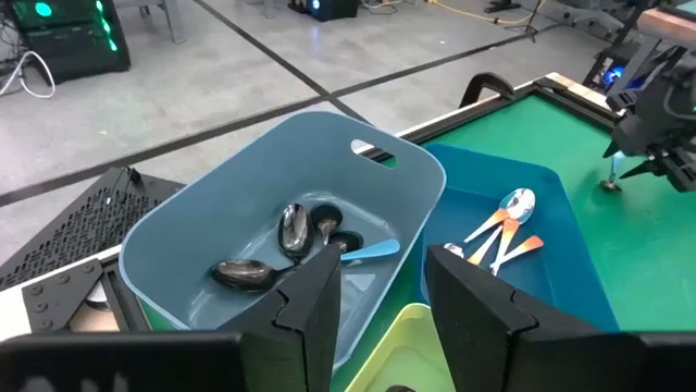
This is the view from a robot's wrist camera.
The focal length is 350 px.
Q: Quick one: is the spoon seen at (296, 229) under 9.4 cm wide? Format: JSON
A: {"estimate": true}
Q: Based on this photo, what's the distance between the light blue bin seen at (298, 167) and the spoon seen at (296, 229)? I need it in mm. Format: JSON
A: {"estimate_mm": 73}
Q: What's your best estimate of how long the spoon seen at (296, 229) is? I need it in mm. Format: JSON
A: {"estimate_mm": 67}
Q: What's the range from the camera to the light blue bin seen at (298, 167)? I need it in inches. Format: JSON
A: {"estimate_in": 16.3}
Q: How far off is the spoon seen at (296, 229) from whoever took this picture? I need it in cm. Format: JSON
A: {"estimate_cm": 39.8}
